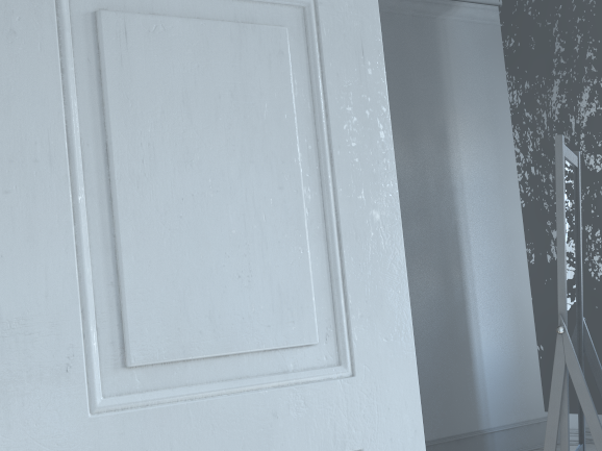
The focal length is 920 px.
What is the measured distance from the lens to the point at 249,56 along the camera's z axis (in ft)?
4.59

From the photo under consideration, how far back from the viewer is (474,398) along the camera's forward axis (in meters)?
5.53

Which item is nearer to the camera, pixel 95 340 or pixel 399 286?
pixel 95 340

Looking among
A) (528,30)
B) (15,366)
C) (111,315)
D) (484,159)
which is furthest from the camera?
(484,159)

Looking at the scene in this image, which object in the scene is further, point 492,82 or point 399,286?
point 492,82

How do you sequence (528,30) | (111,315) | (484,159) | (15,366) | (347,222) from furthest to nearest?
(484,159) > (528,30) > (347,222) > (111,315) > (15,366)

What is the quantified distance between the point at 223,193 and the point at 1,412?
0.43 m

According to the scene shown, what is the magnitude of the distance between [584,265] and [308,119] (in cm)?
398

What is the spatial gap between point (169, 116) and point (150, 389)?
1.26 ft

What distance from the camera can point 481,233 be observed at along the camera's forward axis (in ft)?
18.8

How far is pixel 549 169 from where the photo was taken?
529 cm

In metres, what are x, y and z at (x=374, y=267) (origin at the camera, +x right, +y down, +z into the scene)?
(0.12, 0.07, 1.47)

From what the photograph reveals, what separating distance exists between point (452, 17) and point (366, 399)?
15.5 feet

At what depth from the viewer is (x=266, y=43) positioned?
1.42 meters

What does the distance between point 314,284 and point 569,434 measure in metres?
1.94

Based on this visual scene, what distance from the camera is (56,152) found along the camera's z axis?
1228 mm

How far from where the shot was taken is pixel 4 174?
119cm

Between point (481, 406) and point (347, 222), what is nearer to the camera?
point (347, 222)

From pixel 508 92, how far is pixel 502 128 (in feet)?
0.85

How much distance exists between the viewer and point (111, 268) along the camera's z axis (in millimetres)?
1253

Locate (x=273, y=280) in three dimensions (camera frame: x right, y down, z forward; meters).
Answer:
(-0.04, 0.08, 1.37)

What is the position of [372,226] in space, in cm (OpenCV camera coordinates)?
(11, 0, 148)

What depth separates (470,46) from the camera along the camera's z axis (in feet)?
19.3
